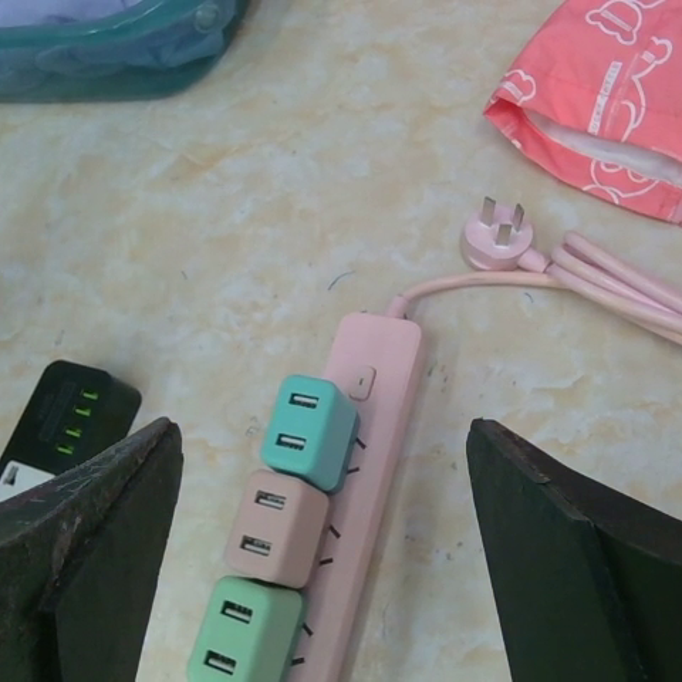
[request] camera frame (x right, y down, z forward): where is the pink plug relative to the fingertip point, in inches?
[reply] (3.4, -3.1, 7.1)
